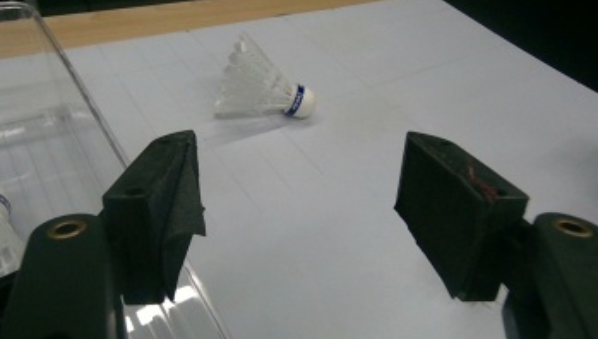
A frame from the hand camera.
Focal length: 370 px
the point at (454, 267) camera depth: 8.7 cm
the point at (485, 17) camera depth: 61.4 cm
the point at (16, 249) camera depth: 18.3 cm
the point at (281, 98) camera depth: 29.6 cm
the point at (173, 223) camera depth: 8.6 cm
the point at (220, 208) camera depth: 23.7 cm
